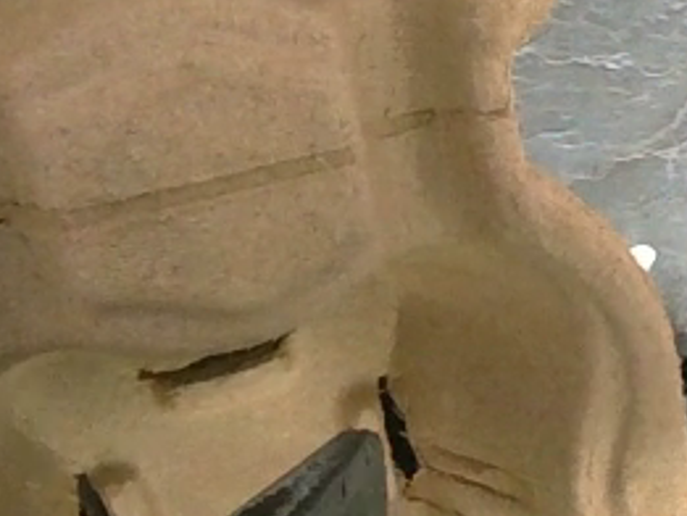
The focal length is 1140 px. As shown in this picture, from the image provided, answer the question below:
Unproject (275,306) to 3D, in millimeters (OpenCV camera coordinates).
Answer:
(-7, 6, 132)

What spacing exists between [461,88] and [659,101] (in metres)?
0.107

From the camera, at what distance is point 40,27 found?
0.121 meters

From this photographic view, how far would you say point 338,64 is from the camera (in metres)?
0.127

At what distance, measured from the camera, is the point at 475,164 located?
132 mm

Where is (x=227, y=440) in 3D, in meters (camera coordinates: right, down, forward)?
(-0.014, 0.024, 0.154)

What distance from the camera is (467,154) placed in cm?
13.2

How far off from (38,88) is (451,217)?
0.046 metres

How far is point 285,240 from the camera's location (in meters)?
0.130

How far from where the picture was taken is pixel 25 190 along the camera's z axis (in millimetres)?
122

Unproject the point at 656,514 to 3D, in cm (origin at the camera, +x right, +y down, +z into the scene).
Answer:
(4.1, 3.4, 14.4)

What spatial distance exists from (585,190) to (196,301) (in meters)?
0.115

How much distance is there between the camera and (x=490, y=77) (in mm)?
129

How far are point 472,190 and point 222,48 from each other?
0.104 feet

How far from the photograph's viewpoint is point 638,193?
0.741 feet

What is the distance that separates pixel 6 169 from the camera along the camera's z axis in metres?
0.121

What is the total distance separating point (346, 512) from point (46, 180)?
46 millimetres
